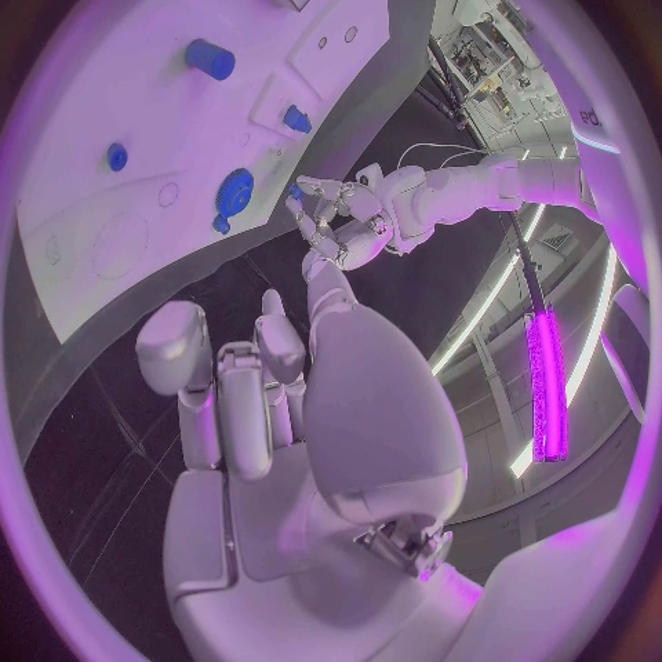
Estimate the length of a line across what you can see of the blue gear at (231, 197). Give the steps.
True size ≈ 6.1 cm
Opposite edges: (220, 214), (249, 172)
Apparent size = √((249 - 220)² + (214 - 172)²) = 51 px
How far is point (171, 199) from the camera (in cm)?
13.8
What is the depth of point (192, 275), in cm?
26.7
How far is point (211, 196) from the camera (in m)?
0.191
